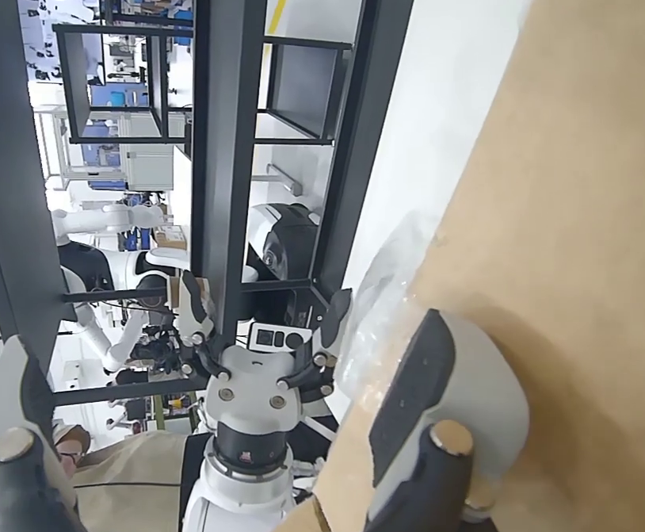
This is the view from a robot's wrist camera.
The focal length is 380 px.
<question>Determine whether the spot at <565, 32> is located at a distance greater than 4 cm from the camera.
a: Yes
b: No</question>
<answer>a</answer>
<question>Does the gap between the lens and the spot at <475, 40> exceed 72 cm?
a: Yes
b: No</question>
<answer>b</answer>
<question>How far into the scene is the spot at <101, 467>, counting from the camera?
a: 70.6 cm
b: 34.3 cm</question>
<answer>a</answer>
